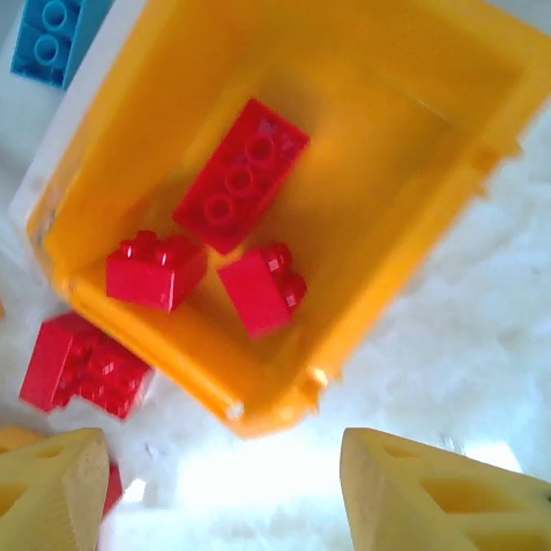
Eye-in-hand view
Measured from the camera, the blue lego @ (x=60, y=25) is 21 cm away.
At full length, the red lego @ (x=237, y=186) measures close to 6 cm.
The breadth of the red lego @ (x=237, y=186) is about 3 cm.
